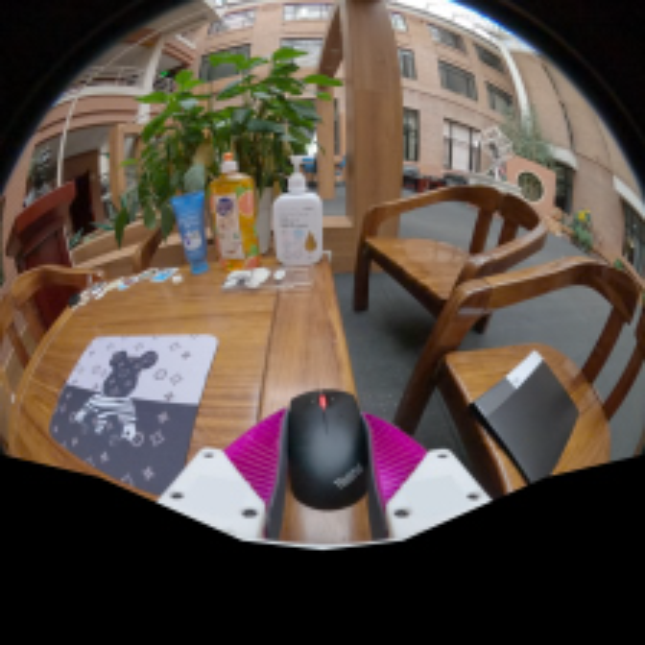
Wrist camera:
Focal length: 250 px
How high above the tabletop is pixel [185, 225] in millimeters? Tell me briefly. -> It's 101 millimeters up.
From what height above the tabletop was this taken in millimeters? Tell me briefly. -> The camera is at 188 millimeters.
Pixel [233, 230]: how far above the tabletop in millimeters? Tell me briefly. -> Its height is 80 millimeters.
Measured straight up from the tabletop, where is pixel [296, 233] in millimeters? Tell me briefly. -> It's 64 millimeters up.
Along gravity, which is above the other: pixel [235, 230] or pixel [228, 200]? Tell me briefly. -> Pixel [228, 200] is higher.
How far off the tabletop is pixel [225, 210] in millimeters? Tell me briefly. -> It's 118 millimeters up.
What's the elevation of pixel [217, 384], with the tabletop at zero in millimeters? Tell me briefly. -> It's 0 millimeters up.
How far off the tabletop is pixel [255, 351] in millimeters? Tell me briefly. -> It's 0 millimeters up.
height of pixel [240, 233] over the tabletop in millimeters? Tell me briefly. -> It's 73 millimeters up.
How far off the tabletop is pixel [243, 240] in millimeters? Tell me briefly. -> It's 59 millimeters up.
